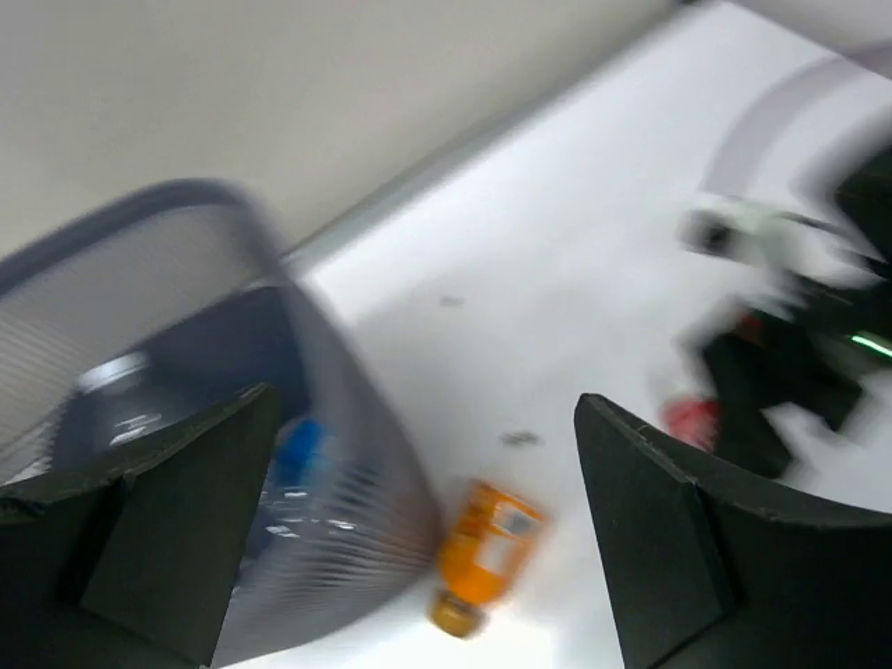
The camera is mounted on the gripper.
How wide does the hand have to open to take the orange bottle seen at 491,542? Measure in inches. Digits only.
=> 2.3
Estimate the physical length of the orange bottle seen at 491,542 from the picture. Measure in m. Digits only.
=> 0.112
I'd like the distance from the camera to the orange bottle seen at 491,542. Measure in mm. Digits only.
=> 406
